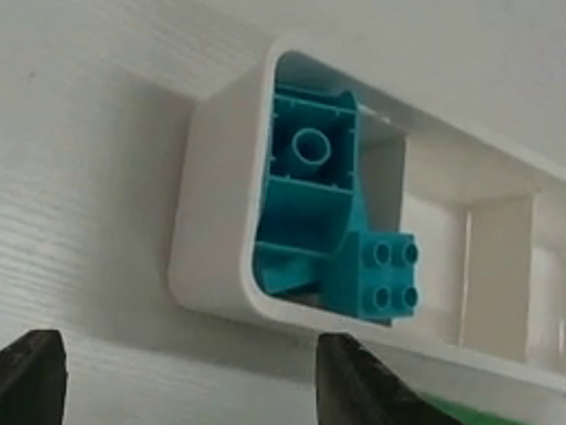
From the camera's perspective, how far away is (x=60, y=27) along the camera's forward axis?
0.309 m

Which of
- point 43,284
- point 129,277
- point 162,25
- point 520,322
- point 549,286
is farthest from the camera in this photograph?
point 549,286

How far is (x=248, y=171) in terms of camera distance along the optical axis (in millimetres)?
279

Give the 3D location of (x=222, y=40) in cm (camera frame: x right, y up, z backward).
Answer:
(-2.5, 7.0, -35.7)

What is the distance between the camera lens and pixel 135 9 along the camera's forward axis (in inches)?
13.03

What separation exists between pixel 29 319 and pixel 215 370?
78 millimetres

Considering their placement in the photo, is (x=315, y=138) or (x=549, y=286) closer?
(x=315, y=138)

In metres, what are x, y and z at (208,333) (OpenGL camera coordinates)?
(-0.029, -0.047, -0.332)

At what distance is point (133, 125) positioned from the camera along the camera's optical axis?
323 millimetres

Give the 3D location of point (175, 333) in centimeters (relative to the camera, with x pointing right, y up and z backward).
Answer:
(-4.0, -4.5, -32.2)

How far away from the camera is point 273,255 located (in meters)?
0.308

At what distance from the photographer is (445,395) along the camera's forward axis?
414 millimetres

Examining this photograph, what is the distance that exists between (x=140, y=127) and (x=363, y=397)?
231 millimetres

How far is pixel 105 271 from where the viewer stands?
30.6cm

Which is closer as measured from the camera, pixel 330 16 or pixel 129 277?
pixel 129 277

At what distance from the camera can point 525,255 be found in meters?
0.402

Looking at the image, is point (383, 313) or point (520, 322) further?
point (520, 322)

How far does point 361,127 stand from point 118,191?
0.101 meters

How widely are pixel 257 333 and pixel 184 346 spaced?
3.5cm

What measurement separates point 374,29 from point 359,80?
11.1cm

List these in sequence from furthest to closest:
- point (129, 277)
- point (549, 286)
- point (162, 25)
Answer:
point (549, 286) → point (162, 25) → point (129, 277)

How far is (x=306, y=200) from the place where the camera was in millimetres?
284

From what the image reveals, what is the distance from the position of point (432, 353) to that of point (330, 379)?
0.195 metres
